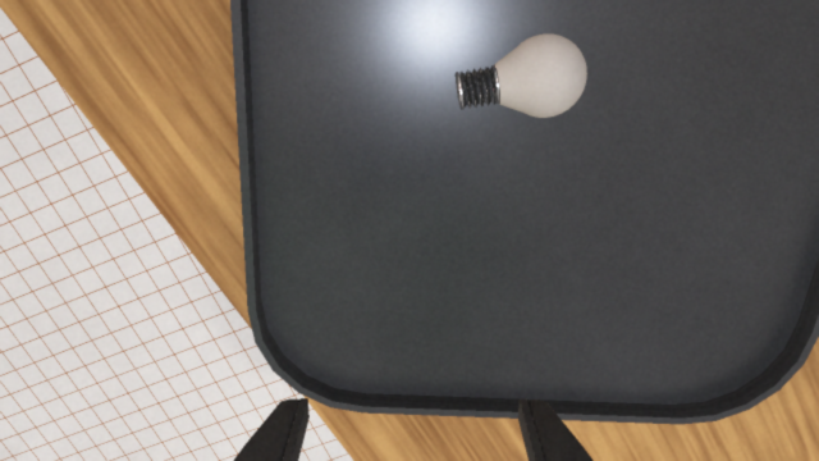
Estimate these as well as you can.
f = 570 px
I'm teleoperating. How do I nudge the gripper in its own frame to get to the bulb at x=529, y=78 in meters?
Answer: 0.033 right, 0.065 up, 0.064 forward
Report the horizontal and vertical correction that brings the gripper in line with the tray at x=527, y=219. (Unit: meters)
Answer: 0.041 right, 0.014 up
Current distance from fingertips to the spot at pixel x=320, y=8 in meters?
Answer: 0.124
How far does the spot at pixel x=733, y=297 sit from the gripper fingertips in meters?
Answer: 0.149
